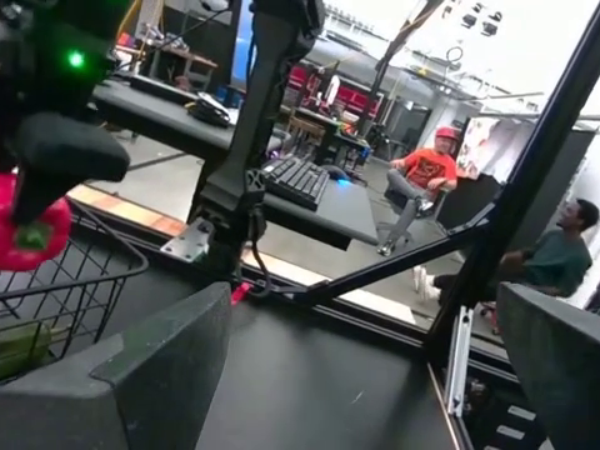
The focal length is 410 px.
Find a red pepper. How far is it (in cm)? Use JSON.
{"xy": [3, 245], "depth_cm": 31.5}
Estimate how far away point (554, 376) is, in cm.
8.3
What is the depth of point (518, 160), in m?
0.537
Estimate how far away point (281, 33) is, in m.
0.495
